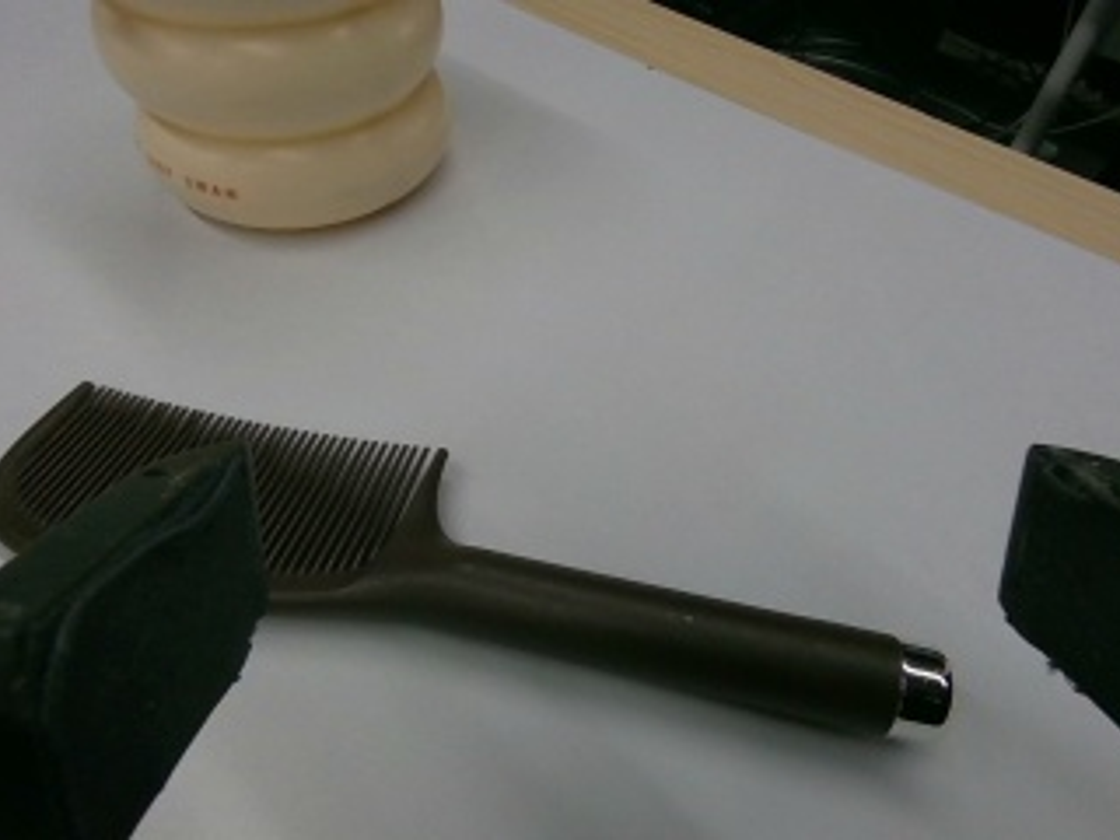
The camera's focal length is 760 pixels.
Measured end to end, the handle is approximately 10.8 cm.
The width of the handle is 1.7 cm.
Of the handle and the dark brown plastic comb at (362, 551), nearest the camera position is the handle.
